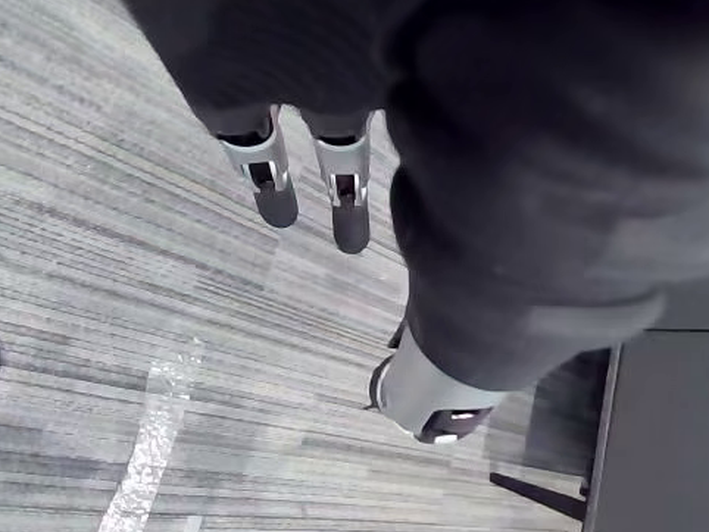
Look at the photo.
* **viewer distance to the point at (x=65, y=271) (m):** 0.532
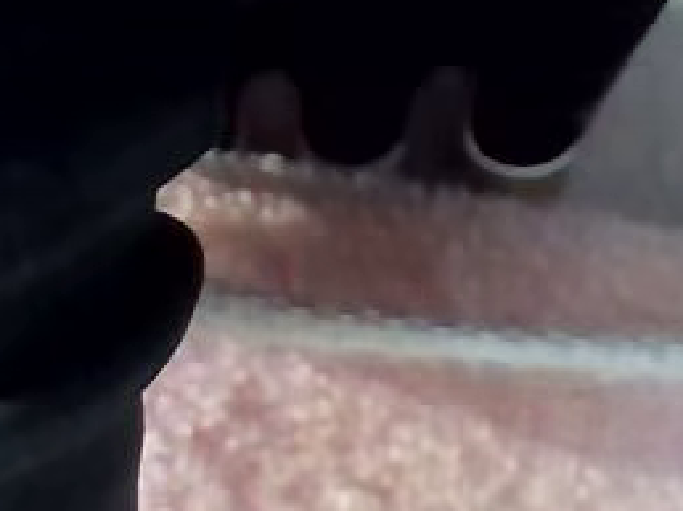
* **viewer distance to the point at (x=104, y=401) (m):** 0.053
